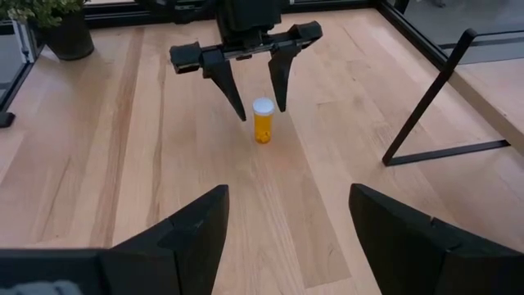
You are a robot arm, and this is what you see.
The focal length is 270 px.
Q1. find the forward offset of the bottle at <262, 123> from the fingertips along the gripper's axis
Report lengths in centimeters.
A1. about 22.7 centimetres

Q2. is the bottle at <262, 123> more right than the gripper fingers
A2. no

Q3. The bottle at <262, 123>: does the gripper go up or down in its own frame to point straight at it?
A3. down

